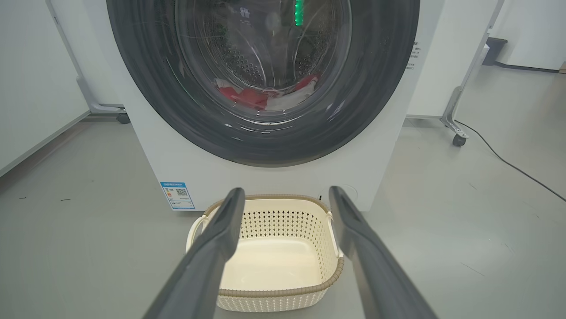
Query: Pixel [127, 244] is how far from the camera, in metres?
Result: 0.550 metres
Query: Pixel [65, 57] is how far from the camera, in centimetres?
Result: 85.1 centimetres
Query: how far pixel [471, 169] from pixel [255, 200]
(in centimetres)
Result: 87.2 centimetres
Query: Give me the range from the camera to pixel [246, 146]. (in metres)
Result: 0.432 metres
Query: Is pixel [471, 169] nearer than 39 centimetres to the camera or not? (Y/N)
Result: N
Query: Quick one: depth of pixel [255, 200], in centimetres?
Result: 50.8 centimetres
